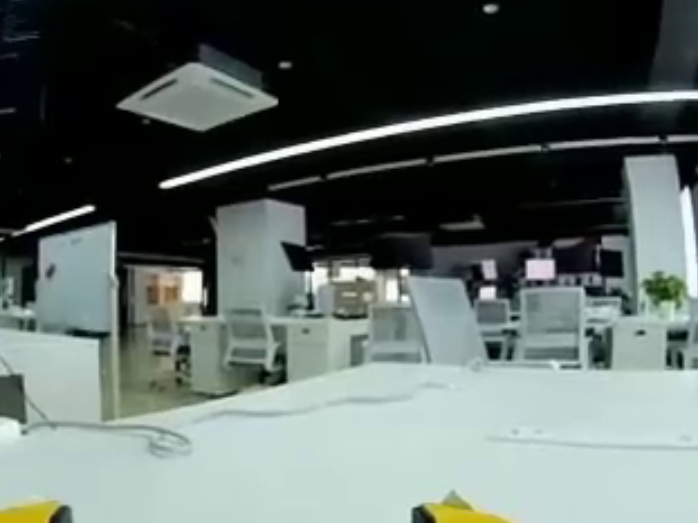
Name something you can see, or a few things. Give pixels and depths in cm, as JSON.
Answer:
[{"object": "white table", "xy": [602, 515], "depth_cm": 29.1}]

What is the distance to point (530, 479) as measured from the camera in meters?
0.39

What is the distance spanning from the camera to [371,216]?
541.9cm

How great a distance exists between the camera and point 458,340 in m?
1.60

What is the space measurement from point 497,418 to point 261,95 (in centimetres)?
329.3

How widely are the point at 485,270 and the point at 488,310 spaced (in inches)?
18.14

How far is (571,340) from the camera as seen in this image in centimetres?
281.3

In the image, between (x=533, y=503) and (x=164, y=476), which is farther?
(x=164, y=476)

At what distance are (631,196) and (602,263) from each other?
2.897ft

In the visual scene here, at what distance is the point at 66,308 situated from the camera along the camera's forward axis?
7.899 feet

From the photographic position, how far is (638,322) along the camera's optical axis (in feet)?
8.72

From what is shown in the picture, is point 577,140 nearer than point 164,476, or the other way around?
point 164,476

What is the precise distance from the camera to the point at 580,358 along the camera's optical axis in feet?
8.95

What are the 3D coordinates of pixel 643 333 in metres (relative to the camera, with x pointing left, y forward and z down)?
(-1.948, 2.624, 0.406)

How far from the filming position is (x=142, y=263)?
15.353 ft

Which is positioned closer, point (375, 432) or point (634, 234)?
point (375, 432)

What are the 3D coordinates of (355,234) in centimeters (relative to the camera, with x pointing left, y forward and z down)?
(-7.9, 532.7, -30.2)

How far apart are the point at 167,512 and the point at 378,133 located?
429.3 centimetres
